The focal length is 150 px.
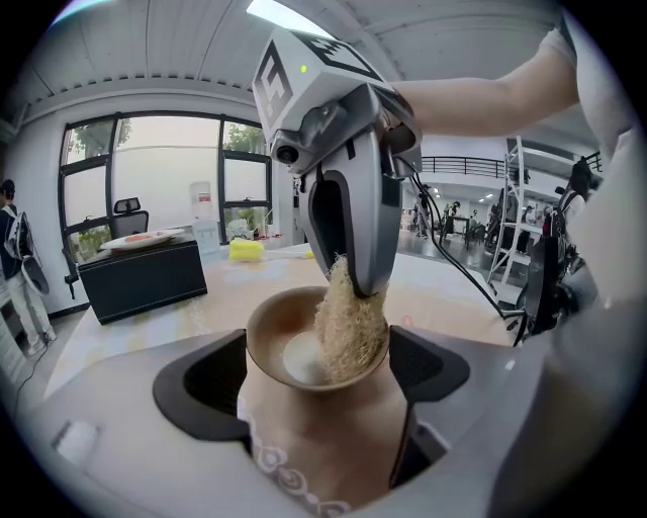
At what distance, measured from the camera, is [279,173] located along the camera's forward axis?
2.498 meters

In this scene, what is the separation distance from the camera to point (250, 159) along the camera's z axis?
234.2cm

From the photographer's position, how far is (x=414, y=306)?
22.3 cm

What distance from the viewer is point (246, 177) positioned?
2.404 m

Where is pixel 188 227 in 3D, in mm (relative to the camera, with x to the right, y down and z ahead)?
(-2071, -459, 1952)

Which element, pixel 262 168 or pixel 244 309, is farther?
pixel 262 168

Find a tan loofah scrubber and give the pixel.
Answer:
(348, 328)

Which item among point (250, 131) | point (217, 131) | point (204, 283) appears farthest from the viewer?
point (250, 131)

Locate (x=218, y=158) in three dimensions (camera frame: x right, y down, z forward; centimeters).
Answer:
(-164.5, -160.3, 197.0)

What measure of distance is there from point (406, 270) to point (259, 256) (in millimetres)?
405

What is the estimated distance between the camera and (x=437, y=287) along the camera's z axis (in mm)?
276

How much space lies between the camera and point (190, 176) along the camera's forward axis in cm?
177.8

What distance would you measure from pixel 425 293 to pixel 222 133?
3.229m

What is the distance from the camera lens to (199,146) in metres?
1.713

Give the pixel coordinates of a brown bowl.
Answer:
(274, 326)

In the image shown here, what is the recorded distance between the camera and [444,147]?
16.917ft

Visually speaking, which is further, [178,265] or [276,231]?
[276,231]

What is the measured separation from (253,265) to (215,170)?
265.0 cm

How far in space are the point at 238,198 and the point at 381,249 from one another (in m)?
2.925
